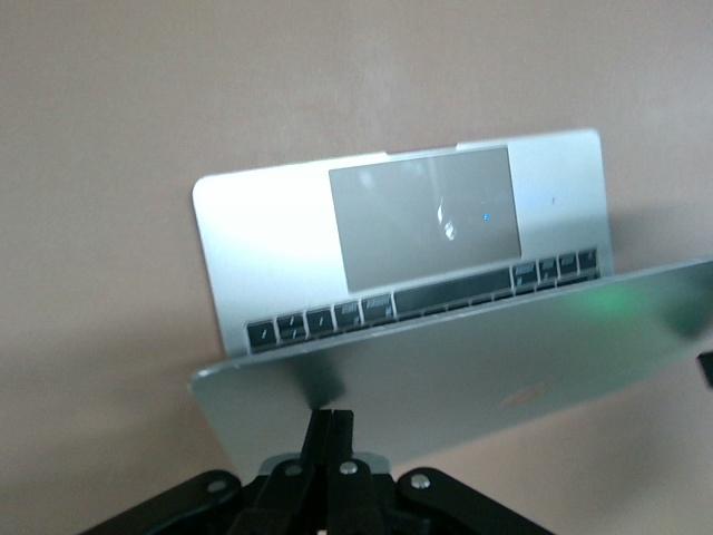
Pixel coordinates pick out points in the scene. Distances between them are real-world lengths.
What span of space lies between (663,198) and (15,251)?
47.2 centimetres

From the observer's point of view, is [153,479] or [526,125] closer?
[153,479]

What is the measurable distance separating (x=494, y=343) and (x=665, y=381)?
0.937 ft

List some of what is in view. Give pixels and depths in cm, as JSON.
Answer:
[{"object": "lid", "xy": [468, 383], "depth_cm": 21.3}, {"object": "trackpad", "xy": [426, 211], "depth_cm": 30.2}]

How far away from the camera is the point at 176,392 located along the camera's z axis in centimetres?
26.9

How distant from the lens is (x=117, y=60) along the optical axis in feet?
0.817

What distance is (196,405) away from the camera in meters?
0.273

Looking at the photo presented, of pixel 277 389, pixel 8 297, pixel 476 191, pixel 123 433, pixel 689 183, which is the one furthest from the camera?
pixel 689 183

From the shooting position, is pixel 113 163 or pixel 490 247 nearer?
pixel 113 163

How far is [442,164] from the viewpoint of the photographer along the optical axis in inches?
11.95

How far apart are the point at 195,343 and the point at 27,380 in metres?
0.093

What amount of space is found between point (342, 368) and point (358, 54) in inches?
8.65

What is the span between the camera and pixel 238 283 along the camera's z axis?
10.62 inches

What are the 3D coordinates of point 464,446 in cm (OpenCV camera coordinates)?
(7.9, 13.2, 32.6)

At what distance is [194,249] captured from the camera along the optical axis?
0.875 feet

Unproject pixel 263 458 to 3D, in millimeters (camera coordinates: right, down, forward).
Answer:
(-43, 83, 190)

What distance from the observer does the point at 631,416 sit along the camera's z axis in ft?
1.208

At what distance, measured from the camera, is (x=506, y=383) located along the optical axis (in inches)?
9.14
